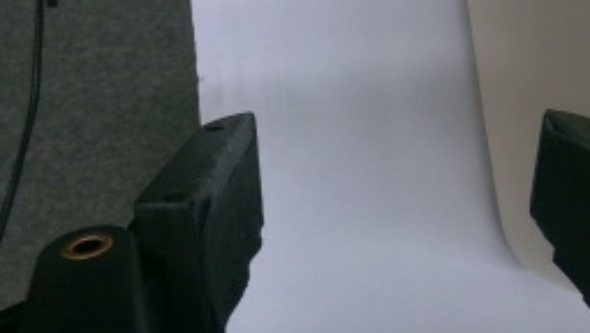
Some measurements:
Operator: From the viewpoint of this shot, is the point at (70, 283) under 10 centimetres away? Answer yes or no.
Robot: yes
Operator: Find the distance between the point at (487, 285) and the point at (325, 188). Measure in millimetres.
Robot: My estimate is 89 millimetres.
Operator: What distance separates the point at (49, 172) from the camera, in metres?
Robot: That's 0.896 metres.
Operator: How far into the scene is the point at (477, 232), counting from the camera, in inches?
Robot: I'd estimate 9.0 inches.
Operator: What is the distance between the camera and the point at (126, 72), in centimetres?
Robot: 90.8 centimetres from the camera.
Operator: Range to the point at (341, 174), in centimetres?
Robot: The depth is 23.5 centimetres.
